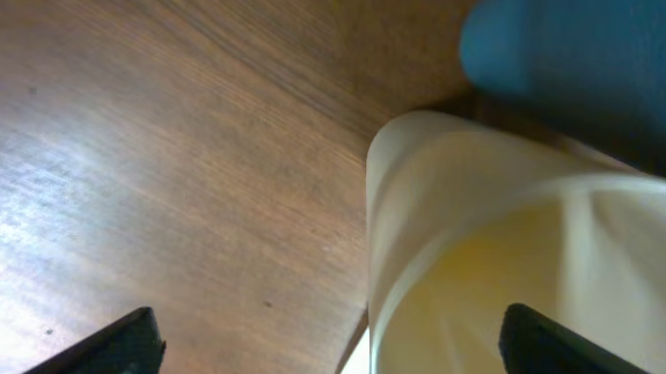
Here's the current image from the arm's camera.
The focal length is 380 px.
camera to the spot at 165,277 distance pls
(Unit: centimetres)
27.6 cm
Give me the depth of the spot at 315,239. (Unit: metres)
0.262 m
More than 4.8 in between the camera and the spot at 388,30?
yes
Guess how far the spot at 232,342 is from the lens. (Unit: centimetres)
29.3 cm
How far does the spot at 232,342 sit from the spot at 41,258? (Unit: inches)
6.0 in
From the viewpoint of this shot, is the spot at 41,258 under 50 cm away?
yes
